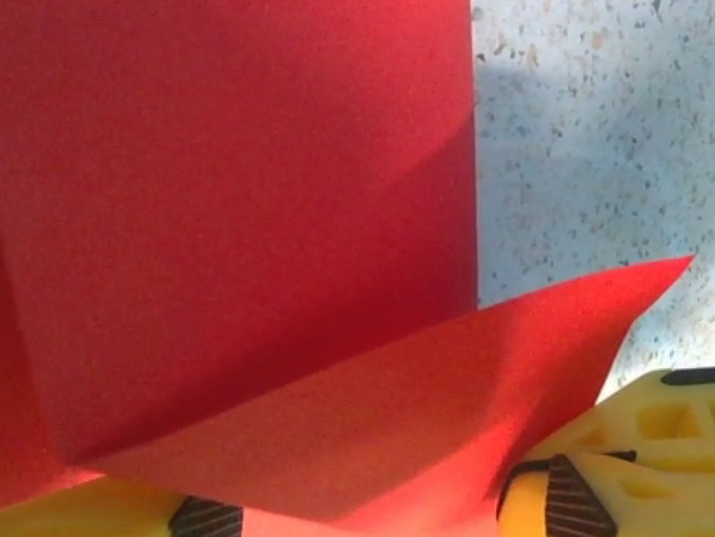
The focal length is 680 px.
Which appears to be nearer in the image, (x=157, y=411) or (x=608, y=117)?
(x=157, y=411)

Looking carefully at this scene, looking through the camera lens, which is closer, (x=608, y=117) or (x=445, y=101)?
(x=445, y=101)

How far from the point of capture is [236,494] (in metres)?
0.079

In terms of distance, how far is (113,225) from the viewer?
8.9 cm

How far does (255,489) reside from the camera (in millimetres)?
80

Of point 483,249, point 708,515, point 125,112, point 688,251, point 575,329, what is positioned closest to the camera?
point 708,515

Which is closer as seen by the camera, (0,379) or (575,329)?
(0,379)

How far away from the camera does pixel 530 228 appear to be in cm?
15.4

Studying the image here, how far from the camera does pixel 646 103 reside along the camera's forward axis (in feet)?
0.568

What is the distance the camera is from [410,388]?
0.092 m

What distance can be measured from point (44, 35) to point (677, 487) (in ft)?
0.304

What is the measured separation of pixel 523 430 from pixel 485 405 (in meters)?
0.014

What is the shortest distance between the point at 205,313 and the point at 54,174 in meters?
0.028

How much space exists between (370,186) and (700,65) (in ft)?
0.416

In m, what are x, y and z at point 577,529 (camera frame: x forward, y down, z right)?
(0.080, 0.031, 0.026)

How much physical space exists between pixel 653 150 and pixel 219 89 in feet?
0.430

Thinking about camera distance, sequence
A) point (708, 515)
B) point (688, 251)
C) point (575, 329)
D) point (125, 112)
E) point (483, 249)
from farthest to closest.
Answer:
point (688, 251), point (483, 249), point (575, 329), point (125, 112), point (708, 515)

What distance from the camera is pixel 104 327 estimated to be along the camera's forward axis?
91 mm

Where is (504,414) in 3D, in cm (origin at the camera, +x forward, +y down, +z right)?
(10.9, 2.3, 2.4)

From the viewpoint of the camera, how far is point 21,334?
0.284 feet

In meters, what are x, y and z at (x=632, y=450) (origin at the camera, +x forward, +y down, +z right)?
(0.111, 0.030, 0.045)

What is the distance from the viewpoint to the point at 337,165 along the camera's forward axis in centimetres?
11.2

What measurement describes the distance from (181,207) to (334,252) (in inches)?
1.12
